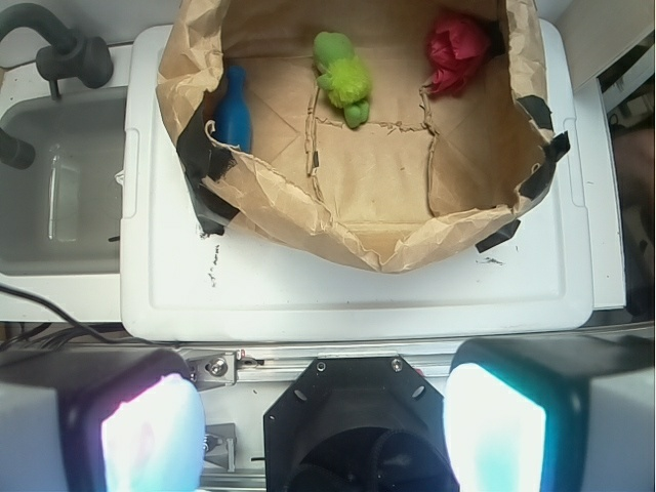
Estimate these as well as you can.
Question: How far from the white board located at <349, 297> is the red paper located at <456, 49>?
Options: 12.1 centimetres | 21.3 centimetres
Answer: 21.3 centimetres

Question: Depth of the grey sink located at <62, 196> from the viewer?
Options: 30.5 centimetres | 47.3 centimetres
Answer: 30.5 centimetres

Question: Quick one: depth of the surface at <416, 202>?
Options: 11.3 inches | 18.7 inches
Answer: 11.3 inches

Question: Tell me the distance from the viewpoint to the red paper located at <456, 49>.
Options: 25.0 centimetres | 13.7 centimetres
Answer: 25.0 centimetres

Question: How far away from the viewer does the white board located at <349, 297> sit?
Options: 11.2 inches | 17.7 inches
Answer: 11.2 inches

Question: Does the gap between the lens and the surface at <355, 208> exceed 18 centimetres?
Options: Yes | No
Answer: Yes

